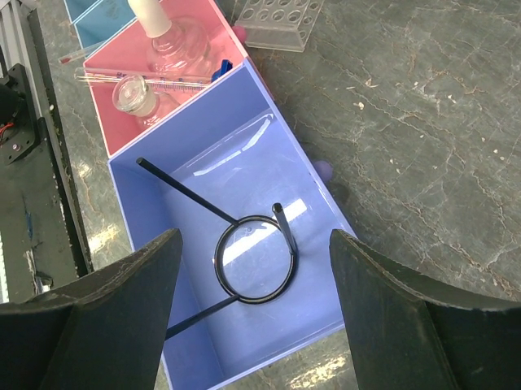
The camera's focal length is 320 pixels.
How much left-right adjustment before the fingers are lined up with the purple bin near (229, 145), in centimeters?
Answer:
2.9 centimeters to the left.
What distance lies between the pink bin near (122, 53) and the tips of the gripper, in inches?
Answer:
13.3 inches.
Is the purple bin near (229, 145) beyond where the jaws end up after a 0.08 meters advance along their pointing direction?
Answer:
Yes.
